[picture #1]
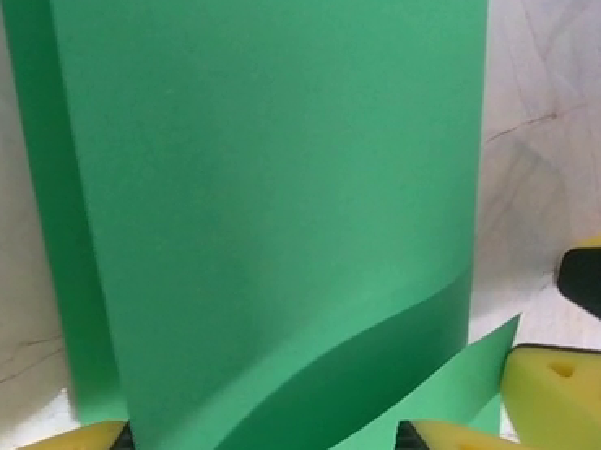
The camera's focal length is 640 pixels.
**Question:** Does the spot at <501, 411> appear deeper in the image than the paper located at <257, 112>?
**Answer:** Yes.

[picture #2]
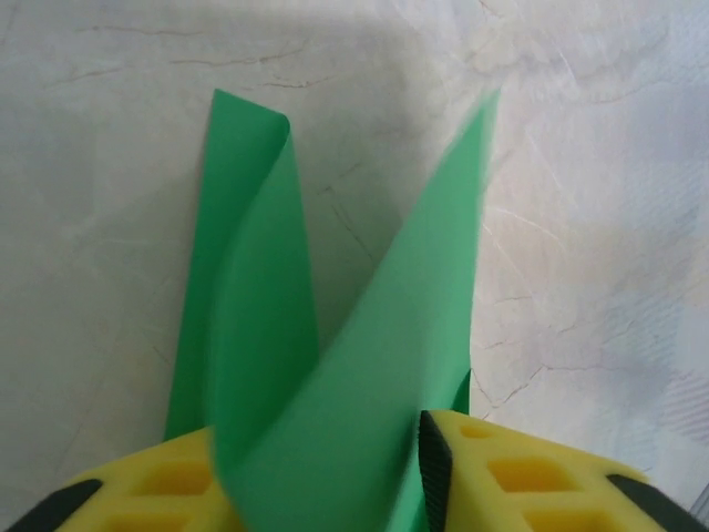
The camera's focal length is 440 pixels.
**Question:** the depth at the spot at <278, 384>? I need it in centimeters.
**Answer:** About 10.1 cm.

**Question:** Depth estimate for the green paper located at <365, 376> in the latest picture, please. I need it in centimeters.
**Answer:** I'd estimate 9.3 cm.

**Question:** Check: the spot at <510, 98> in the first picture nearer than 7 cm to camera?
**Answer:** No.

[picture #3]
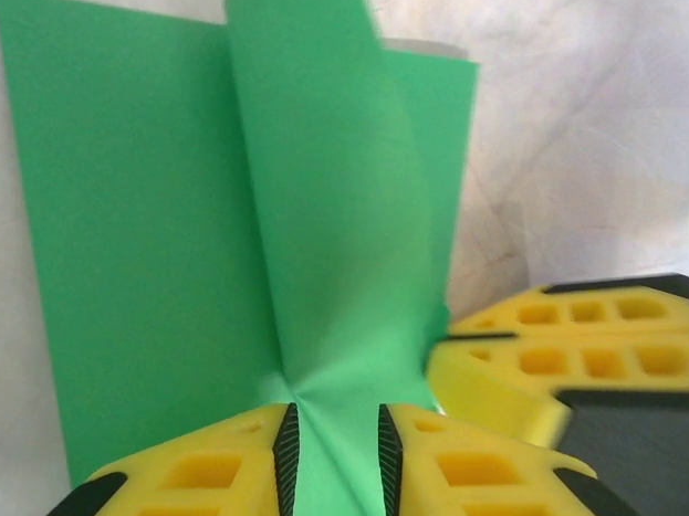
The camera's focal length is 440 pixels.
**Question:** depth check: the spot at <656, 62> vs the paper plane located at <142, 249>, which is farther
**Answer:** the spot at <656, 62>

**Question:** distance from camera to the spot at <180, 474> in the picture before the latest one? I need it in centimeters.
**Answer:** That's 6.8 cm.

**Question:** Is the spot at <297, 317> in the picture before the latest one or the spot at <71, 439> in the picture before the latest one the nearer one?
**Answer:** Looks like the spot at <71, 439> in the picture before the latest one.

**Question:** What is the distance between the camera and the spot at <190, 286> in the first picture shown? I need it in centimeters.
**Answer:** The spot at <190, 286> in the first picture shown sits about 10.6 cm away.

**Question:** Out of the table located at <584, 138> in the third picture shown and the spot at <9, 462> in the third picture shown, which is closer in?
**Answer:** The spot at <9, 462> in the third picture shown, it seems.

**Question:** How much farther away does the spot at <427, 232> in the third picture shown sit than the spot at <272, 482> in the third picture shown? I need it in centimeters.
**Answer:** Estimated 4.1 cm.

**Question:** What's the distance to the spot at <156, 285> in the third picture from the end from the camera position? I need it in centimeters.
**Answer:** The camera is 10.2 cm from the spot at <156, 285> in the third picture from the end.

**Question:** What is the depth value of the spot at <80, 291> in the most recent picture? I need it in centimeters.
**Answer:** That's 7.4 cm.

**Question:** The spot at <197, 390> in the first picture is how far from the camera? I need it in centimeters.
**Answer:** 11.2 cm.

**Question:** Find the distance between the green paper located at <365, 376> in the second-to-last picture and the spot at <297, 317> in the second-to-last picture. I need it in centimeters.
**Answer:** I'd say 2.2 cm.

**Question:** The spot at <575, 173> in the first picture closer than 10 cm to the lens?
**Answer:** No.

